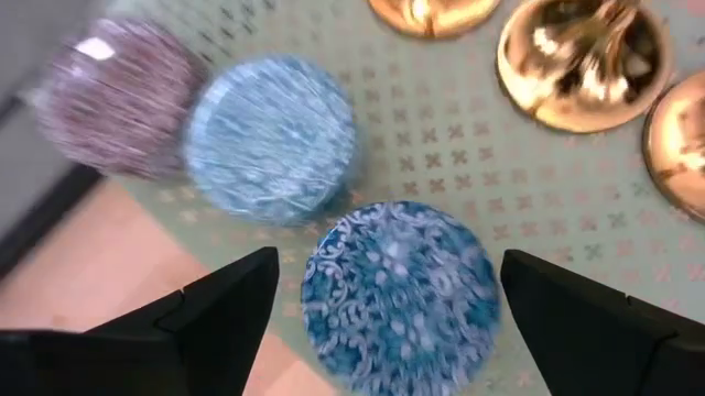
Q1. need to line the fingers up with the lighter blue disc seen at (270, 139), which way, left or right?
A1. left

Q2. What 3D move, in the hand's own frame, puts the fingertips on the purple disc seen at (119, 105) in centimetres?
A2. left 9.9 cm, up 4.4 cm, forward 4.1 cm

Q3. Tell me how to nudge the arm so it's aiming right at the blue patterned disc seen at (399, 292). (in centimetres)
A3. right 0.3 cm, down 0.8 cm

Q4. tcp to the lighter blue disc seen at (270, 139) along the approach axis, how far
(in centimetres)
A4. 2.5 cm

